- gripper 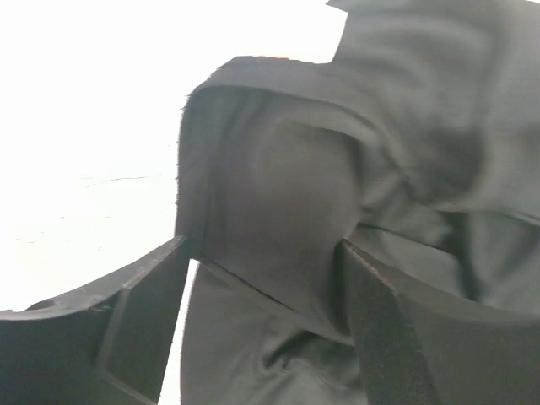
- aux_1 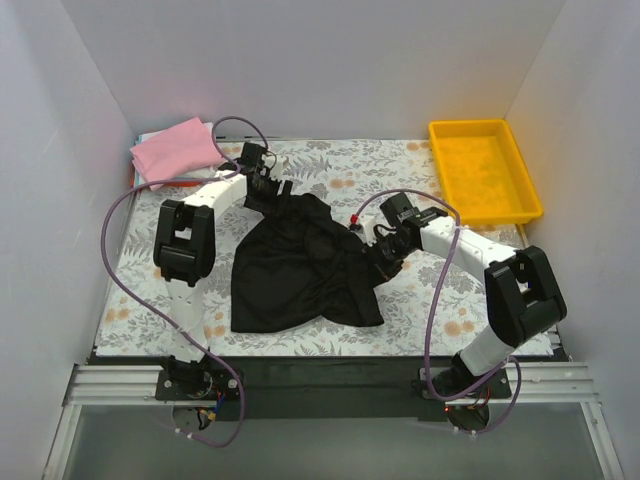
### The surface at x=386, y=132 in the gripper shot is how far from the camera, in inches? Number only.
5.6

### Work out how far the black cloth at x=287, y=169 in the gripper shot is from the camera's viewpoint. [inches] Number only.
5.5

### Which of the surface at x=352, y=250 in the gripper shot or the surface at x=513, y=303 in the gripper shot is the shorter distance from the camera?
surface at x=352, y=250 in the gripper shot

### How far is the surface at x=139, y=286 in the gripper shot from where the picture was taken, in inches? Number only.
3.8

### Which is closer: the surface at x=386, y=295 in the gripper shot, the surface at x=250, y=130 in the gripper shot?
surface at x=386, y=295 in the gripper shot

